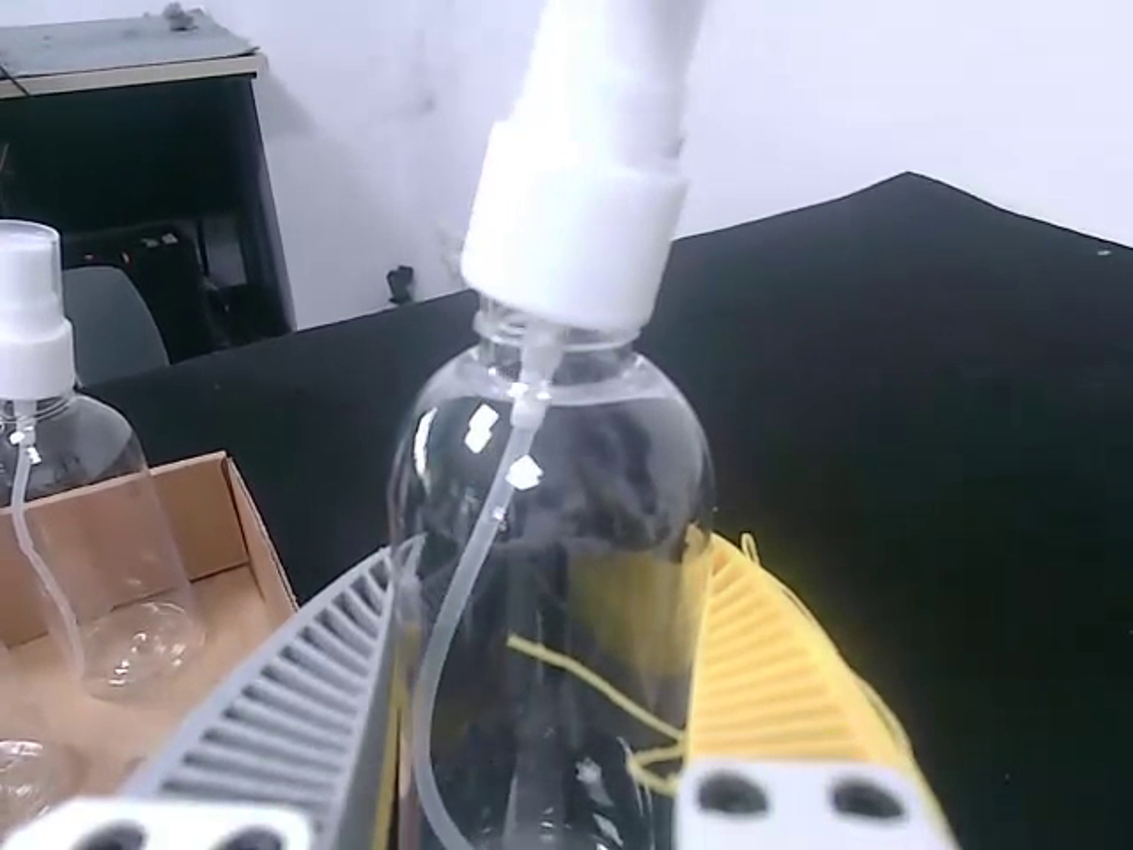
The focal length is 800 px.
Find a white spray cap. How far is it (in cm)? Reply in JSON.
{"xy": [38, 349], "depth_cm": 19.4}
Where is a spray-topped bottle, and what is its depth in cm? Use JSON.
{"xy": [553, 494], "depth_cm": 9.0}
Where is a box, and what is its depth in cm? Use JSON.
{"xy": [245, 601], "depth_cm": 29.6}
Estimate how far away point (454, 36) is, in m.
1.334
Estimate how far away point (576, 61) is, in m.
0.079
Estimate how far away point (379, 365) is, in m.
0.473
